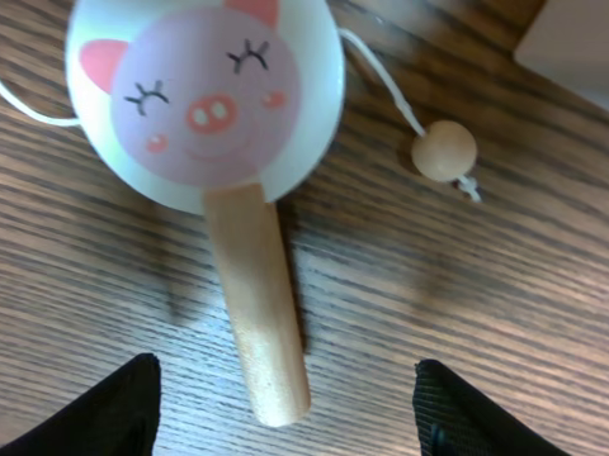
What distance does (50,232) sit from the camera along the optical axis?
0.095 meters

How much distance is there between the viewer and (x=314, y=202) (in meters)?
0.093

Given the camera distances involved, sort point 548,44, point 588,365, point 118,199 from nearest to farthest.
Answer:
1. point 548,44
2. point 118,199
3. point 588,365

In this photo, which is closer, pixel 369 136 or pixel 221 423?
pixel 369 136

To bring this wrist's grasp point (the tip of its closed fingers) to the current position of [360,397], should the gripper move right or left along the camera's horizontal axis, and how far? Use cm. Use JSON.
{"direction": "right", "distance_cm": 2.0}

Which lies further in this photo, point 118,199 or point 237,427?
point 237,427

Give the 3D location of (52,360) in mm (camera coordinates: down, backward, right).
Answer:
(36, -110, -69)

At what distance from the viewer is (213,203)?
0.080 m

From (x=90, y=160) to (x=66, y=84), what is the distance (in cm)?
1.6

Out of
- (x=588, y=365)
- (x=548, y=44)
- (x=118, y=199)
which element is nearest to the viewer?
(x=548, y=44)

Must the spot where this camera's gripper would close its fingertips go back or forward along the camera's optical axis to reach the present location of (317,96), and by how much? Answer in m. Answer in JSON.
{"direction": "back", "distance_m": 0.021}

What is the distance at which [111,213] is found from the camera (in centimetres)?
9.3

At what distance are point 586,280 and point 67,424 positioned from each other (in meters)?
0.115

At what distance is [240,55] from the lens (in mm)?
71

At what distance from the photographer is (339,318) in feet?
0.349

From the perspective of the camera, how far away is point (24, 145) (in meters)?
0.086

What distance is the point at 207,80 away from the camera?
72 millimetres

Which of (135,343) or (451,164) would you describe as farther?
(135,343)

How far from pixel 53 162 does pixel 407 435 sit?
0.121 metres

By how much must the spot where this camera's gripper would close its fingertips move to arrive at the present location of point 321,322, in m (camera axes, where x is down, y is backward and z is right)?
(-0.010, -0.012, 0.008)

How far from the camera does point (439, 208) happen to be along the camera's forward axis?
0.309 feet

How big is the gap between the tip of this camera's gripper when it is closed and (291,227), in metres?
0.034

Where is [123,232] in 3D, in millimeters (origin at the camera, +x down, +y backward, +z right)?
(1, -95, -42)

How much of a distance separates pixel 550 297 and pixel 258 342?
74 millimetres

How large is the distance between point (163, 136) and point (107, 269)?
42 mm

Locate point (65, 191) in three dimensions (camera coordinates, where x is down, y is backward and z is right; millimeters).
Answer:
(-8, -91, -54)

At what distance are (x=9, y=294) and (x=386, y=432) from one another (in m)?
0.112
